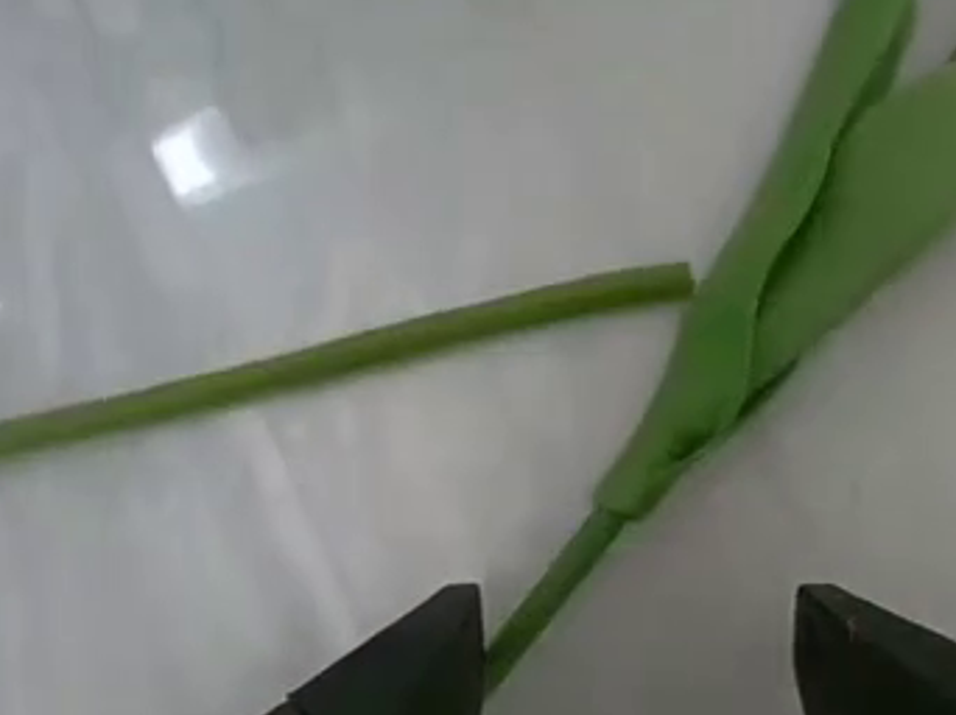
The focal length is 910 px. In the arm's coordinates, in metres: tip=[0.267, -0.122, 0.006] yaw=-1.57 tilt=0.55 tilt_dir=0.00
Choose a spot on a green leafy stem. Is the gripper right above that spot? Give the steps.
Green leafy stem: pixel (560, 587)
Spot straight below the gripper: (639, 643)
Gap right in the image ≈ -0.010 m
Gap up in the image ≈ 0.008 m
Image right, in the arm's axes = (cos(yaw), sin(yaw)) = (cos(-1.57), sin(-1.57)) = (0.001, -1.000)
Image up, in the arm's axes = (-sin(yaw), cos(yaw)) = (1.000, 0.001)
Move = gap right × image right + gap up × image up = -0.010 × (0.001, -1.000) + 0.008 × (1.000, 0.001) = (0.008, 0.010) m
Target = tip + move = (0.267, -0.122) + (0.008, 0.010) = (0.275, -0.112) m
Length of the move = √(0.008² + 0.010²) = 0.013 m
Lined up (within 0.02 m)? 0.013 < 0.02, so yes
